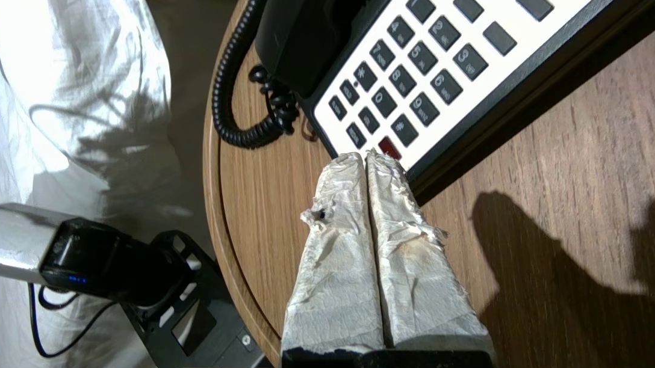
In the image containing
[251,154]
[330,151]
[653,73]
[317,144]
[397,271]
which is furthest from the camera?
[251,154]

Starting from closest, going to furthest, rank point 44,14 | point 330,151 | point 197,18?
point 330,151
point 44,14
point 197,18

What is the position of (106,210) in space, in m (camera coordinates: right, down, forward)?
(-0.345, 0.041, 0.600)

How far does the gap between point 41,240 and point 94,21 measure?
25.9 cm

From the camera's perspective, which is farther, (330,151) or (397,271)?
(330,151)

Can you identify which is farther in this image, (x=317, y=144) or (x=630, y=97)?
(x=317, y=144)

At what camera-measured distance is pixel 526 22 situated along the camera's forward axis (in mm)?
159

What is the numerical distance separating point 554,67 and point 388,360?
0.493ft

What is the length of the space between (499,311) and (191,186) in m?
0.555

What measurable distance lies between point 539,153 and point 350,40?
0.395ft

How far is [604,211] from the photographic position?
17.8 cm

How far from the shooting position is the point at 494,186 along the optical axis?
20.9cm

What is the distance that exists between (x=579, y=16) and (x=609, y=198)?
0.278ft

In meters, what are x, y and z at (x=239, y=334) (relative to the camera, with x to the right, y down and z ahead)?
(-0.118, 0.202, 0.513)

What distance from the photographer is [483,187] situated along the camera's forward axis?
0.213 meters

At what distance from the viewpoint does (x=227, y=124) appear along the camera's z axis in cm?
34.5

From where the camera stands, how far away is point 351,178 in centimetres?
10.3

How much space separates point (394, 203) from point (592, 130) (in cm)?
14.2

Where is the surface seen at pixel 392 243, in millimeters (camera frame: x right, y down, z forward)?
(15, 14, 89)

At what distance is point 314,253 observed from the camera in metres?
0.084

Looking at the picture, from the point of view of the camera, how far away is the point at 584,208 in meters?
0.183

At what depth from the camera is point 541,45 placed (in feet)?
0.509
